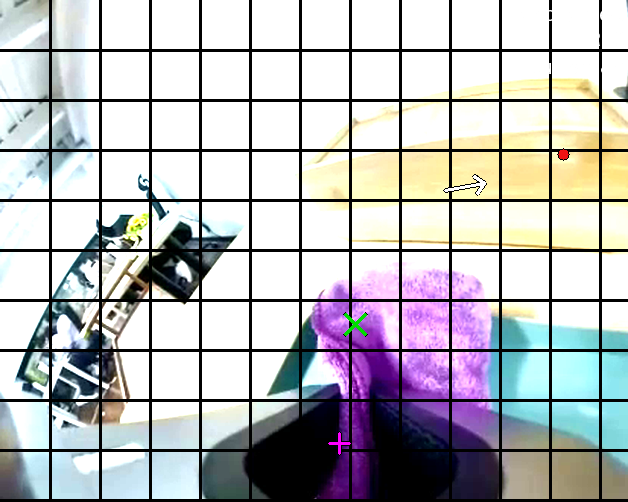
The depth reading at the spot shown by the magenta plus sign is 9 cm.
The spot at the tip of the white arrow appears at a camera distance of 10 cm.
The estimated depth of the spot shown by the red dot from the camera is 6 cm.
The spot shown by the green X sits 10 cm from the camera.
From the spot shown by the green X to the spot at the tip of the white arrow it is 10 cm.
